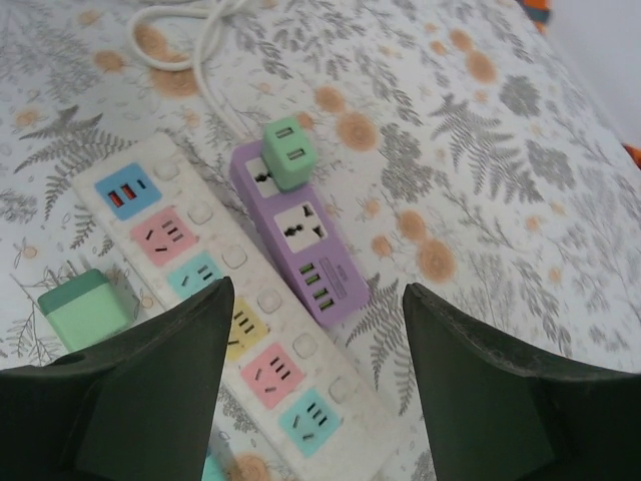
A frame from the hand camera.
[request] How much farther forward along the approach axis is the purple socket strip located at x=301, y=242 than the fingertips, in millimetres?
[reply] 116 millimetres
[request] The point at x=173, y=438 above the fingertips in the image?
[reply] No
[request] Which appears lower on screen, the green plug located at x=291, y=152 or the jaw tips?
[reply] The jaw tips
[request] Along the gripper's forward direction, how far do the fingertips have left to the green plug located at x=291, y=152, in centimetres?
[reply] 14.3 centimetres
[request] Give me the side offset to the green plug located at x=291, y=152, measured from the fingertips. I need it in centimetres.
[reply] 2.1 centimetres left
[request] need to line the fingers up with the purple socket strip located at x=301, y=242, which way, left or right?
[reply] Left
